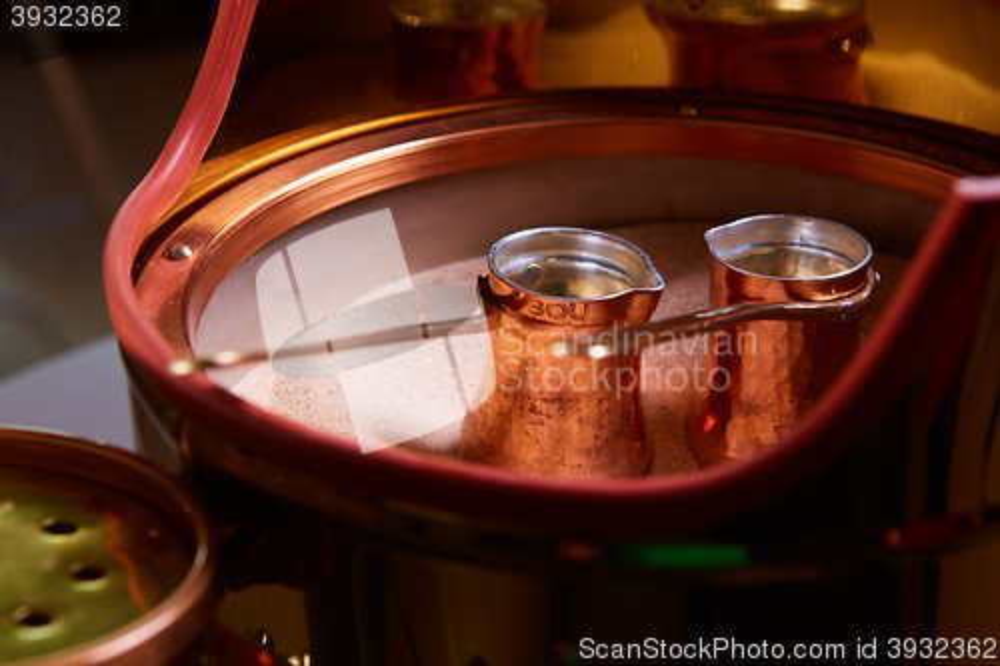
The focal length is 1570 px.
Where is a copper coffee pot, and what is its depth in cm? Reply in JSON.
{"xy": [549, 381], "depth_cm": 56.2}
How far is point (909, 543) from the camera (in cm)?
46.8
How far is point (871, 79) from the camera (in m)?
0.70
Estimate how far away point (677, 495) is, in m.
0.44
